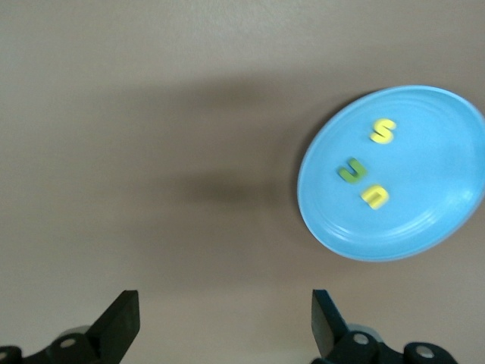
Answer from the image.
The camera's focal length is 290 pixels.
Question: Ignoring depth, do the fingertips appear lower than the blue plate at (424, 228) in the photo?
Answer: yes

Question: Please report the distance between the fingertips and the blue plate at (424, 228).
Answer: 27.8 cm

